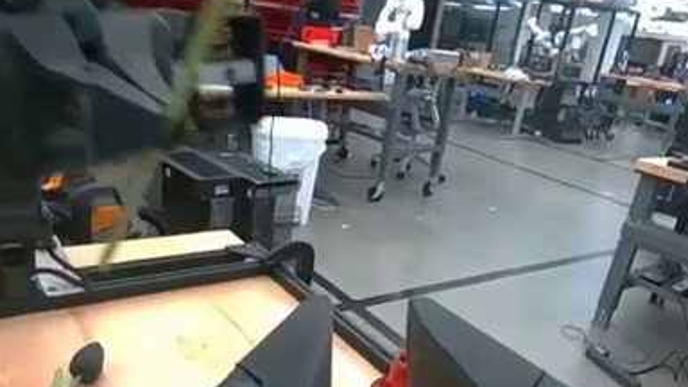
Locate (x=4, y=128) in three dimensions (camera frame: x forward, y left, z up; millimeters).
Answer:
(208, 125, 24)

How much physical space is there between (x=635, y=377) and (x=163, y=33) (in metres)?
2.65

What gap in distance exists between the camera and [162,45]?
0.24 metres

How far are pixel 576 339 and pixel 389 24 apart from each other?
92.21 inches

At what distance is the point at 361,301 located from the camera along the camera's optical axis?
2.72 m

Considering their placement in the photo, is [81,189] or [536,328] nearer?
[81,189]

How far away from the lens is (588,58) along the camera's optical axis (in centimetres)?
618.6

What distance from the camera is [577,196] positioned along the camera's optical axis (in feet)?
16.93

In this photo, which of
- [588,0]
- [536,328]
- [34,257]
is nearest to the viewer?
[34,257]

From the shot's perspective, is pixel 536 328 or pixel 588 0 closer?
pixel 536 328

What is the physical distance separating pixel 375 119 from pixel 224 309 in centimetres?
442.1

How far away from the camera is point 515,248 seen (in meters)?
3.71

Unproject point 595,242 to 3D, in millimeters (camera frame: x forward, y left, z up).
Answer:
(4016, -1711, -340)

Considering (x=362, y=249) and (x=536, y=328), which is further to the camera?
(x=362, y=249)

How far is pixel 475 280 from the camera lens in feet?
10.32

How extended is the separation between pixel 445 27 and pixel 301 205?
336.2cm

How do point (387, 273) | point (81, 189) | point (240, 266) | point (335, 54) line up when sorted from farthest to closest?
1. point (335, 54)
2. point (387, 273)
3. point (81, 189)
4. point (240, 266)

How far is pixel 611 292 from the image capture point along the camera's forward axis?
2776 mm

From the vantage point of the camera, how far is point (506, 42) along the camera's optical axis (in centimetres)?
614.4

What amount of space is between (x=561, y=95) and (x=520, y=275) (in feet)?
12.05

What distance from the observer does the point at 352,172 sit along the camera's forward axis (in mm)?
4736

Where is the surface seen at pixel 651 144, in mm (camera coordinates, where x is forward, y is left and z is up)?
(6490, -3347, 532)

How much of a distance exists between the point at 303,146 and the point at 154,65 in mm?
3021
